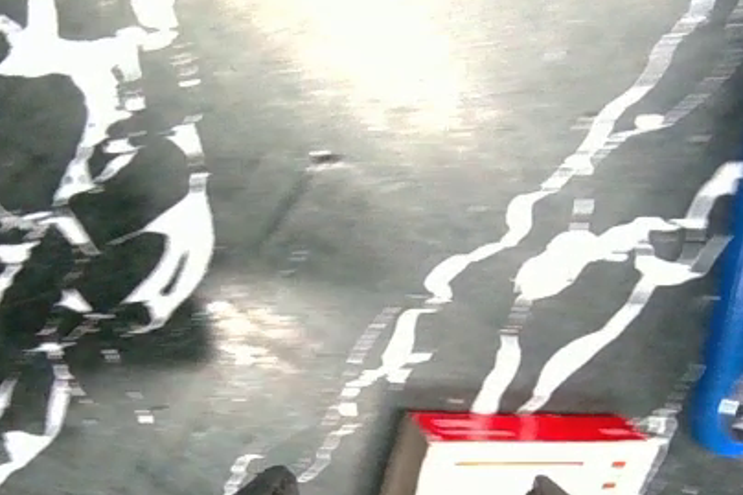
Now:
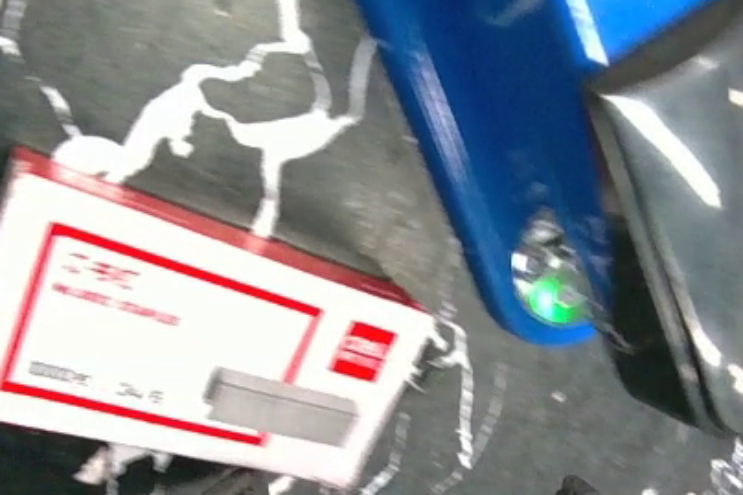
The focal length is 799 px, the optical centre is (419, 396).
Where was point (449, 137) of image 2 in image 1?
[742, 309]
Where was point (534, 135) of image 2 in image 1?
out of view
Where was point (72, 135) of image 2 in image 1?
[577, 230]
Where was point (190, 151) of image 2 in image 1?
[619, 262]
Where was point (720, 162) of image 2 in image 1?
out of view
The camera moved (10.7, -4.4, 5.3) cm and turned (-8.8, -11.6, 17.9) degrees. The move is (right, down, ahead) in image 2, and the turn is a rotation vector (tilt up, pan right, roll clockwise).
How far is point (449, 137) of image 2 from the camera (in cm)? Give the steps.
Same point in image 1: (742, 309)
Lens distortion: small
With the camera's turn undone = (742, 309) rotated by (8.8, 11.6, -17.9) degrees = (894, 27)
Parallax in x = 894 - 449 = 445 px
Pixels from centre = 894 - 419 = 475 px
Depth = (focal length * move right - pixels from centre * move ahead) / parallax = (799 * 10.7 - 475 * 5.3) / 445 = (8549.3 - 2517.5) / 445 = 6031.8 / 445 = 13.6 cm
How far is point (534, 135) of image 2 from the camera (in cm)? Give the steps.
Same point in image 1: out of view, so can't triangulate
Depth ≈ 10.7 cm
